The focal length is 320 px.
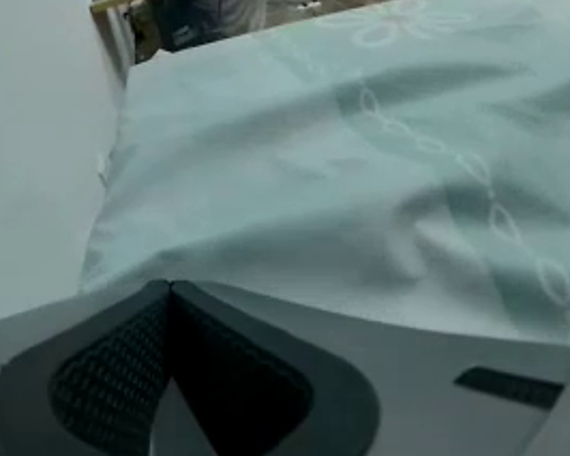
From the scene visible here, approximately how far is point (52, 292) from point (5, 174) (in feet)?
0.593

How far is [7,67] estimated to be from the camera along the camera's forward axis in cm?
30.8

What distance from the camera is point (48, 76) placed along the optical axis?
467mm

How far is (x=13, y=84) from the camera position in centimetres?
32.9

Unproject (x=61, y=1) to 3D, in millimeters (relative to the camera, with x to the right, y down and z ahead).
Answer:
(-608, -630, 596)

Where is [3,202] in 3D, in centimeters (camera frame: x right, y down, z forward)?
(-32.4, -0.9, 28.7)

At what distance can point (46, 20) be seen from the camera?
0.479m

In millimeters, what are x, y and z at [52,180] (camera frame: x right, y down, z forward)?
(-382, -60, 441)

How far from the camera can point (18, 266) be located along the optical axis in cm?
30.5

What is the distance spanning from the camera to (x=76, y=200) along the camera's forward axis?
537 mm

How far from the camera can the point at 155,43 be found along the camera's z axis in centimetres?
245.6

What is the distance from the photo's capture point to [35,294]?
0.335 metres

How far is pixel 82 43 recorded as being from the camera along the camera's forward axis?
0.766 m
